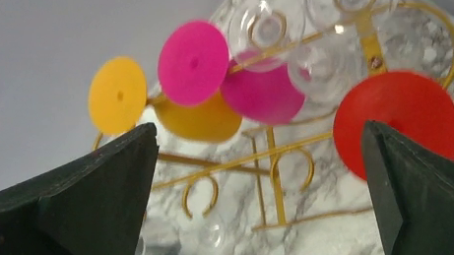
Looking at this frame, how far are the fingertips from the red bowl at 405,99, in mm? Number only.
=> 121
